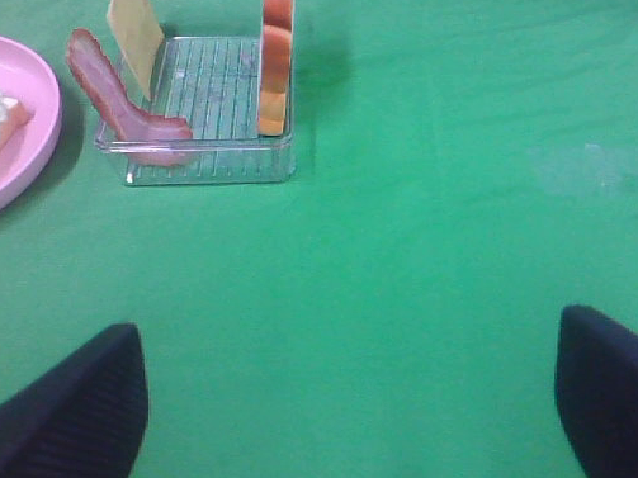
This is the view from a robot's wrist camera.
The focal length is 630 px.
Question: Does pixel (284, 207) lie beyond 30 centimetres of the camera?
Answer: yep

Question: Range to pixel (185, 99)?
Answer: Maybe 50.3 centimetres.

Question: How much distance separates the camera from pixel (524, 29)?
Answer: Pixel (524, 29) sits about 55.0 centimetres away.

